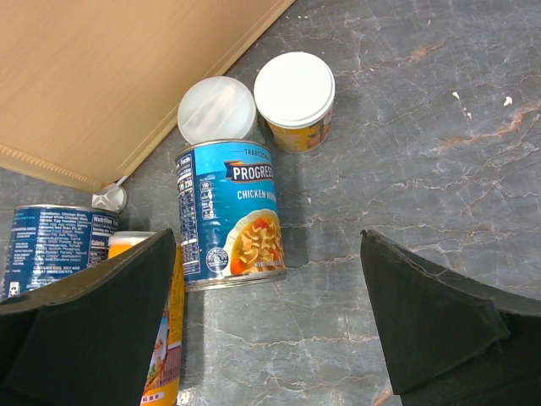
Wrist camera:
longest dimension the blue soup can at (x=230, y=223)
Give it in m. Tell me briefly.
0.109 meters.
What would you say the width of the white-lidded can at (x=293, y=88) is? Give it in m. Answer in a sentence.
It's about 0.063 meters across.
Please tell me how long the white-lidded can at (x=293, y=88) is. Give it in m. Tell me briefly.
Somewhere around 0.090 meters.
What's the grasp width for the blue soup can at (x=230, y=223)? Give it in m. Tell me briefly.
roughly 0.077 meters
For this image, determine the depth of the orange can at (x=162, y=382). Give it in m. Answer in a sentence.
The depth is 0.259 meters.
